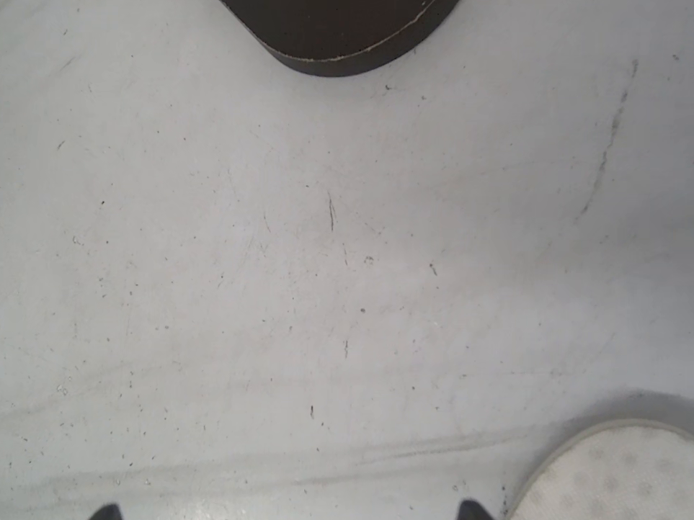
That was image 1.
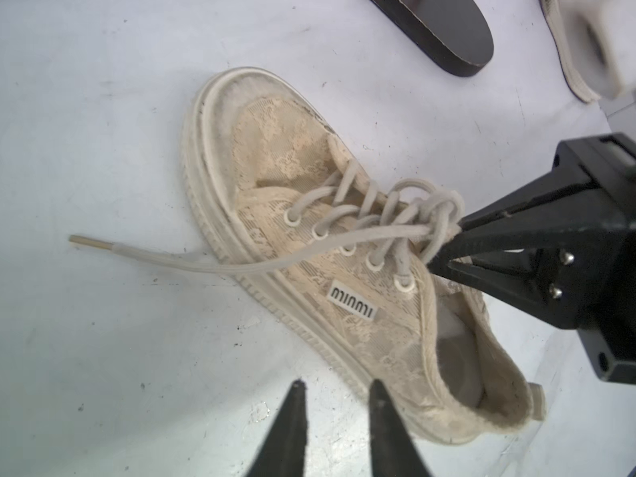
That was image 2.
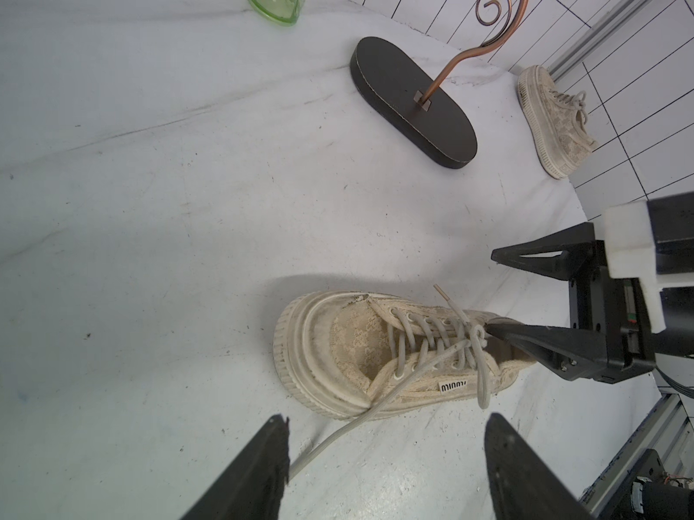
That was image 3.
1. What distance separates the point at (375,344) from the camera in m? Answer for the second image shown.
0.138 m.
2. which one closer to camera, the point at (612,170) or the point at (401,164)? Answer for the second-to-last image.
The point at (612,170).
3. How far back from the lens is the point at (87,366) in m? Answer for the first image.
0.267 m.
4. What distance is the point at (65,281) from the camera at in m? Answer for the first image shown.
0.279 m.
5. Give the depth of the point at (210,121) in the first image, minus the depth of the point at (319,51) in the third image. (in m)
-0.112 m.
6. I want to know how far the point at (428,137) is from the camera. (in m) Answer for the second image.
0.263 m.
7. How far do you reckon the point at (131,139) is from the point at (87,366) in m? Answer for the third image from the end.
0.128 m.
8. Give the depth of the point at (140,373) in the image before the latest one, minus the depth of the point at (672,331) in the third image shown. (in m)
-0.042 m.
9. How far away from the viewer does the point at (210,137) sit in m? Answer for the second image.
0.138 m.
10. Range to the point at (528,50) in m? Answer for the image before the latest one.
0.407 m.
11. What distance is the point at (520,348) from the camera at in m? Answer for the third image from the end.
0.202 m.
